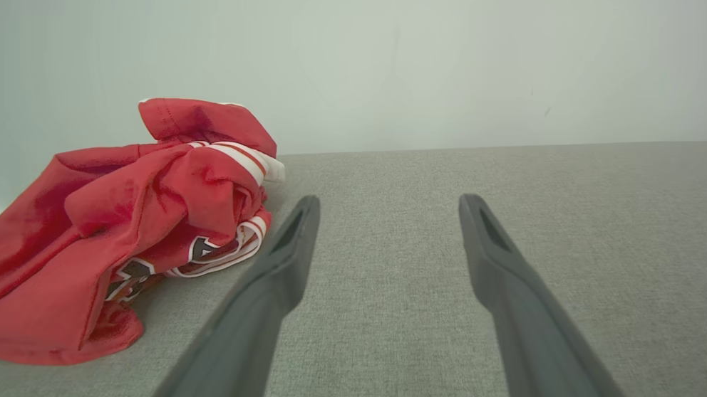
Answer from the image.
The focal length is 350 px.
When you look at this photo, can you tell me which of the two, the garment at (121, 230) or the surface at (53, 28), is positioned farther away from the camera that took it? surface at (53, 28)
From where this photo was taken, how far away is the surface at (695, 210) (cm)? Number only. 28.8
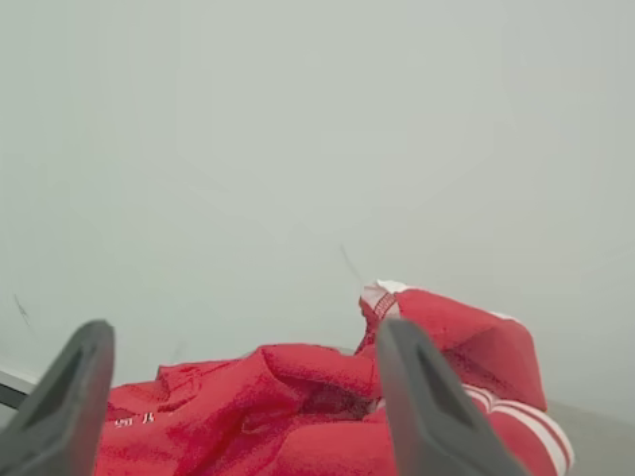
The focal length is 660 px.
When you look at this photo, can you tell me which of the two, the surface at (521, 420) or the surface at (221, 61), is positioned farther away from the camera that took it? surface at (221, 61)
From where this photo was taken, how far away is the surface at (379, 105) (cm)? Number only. 67.3
